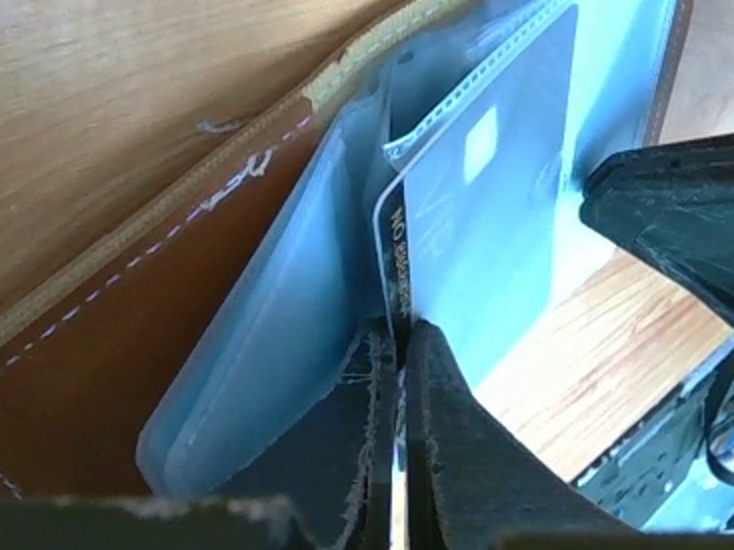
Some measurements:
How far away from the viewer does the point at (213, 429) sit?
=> 11.6 cm
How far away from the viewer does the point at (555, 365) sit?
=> 25.5 cm
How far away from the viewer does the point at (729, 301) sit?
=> 17.3 cm
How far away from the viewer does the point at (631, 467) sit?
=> 38.8 cm
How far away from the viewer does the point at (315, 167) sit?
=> 11.8 cm
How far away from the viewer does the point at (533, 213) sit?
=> 16.4 cm
